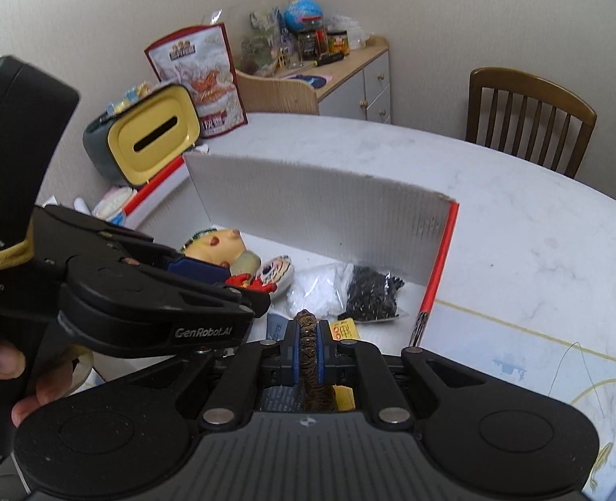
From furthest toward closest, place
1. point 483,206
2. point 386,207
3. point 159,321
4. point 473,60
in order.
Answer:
point 473,60 → point 483,206 → point 386,207 → point 159,321

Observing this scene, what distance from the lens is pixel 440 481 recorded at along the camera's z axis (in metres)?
0.036

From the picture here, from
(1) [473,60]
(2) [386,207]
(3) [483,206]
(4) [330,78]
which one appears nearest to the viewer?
(2) [386,207]

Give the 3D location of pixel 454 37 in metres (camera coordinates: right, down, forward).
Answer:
(0.482, -0.708, 0.717)

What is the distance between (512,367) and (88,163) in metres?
0.731

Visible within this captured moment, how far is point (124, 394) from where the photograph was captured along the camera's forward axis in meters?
0.056

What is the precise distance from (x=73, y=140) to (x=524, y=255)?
74.7 centimetres

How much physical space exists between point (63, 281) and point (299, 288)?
0.659 feet

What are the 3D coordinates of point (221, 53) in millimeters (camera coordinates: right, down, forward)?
(-155, -353, 435)

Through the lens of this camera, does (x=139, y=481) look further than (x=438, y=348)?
No

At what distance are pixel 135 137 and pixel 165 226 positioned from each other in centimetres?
22.5

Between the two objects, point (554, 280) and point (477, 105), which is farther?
point (477, 105)

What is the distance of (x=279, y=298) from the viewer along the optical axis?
26.7 centimetres

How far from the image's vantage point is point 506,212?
31.3 centimetres

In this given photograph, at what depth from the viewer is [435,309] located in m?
0.253

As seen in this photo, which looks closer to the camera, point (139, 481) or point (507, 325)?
point (139, 481)

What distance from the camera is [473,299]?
0.823ft

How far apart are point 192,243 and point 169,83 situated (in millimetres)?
322

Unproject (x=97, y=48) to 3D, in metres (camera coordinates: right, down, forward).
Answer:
(-0.419, -0.407, 0.379)

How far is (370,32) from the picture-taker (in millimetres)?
839

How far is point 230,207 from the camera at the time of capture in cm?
32.5

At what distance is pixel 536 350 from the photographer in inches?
7.98
